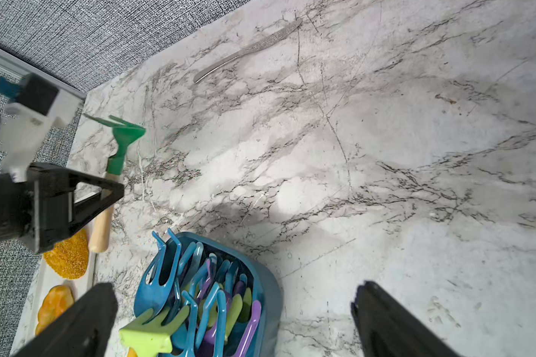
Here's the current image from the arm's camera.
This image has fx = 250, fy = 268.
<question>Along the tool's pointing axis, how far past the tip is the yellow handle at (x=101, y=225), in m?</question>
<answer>0.167</answer>
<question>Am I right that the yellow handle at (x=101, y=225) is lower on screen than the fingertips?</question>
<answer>no</answer>
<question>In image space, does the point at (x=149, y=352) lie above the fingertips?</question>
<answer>no</answer>
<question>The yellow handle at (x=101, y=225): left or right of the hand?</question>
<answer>left</answer>
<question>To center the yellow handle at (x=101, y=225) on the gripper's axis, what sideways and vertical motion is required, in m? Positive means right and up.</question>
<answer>(-0.157, -0.113)</answer>
